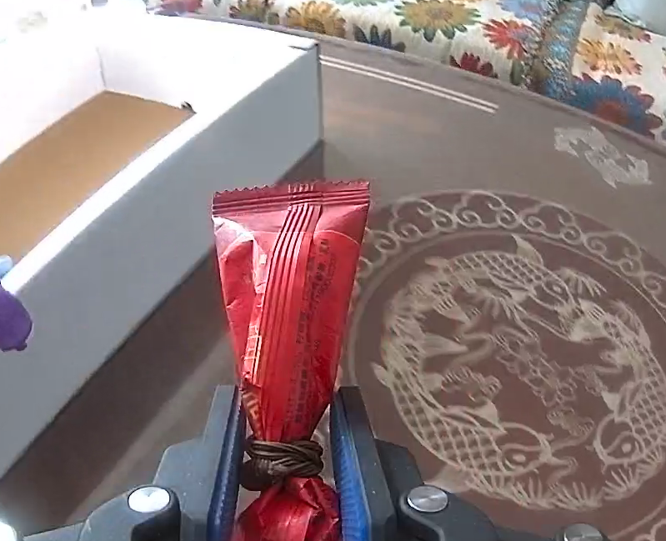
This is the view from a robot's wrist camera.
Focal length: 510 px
- distance camera to the spot at pixel (538, 77) (inches): 30.0
- the spot at pixel (207, 117) depth beyond the spot at pixel (576, 469) (inches): 2.4
- camera-nearest of the spot at pixel (98, 164) and the spot at pixel (508, 264): spot at pixel (508, 264)
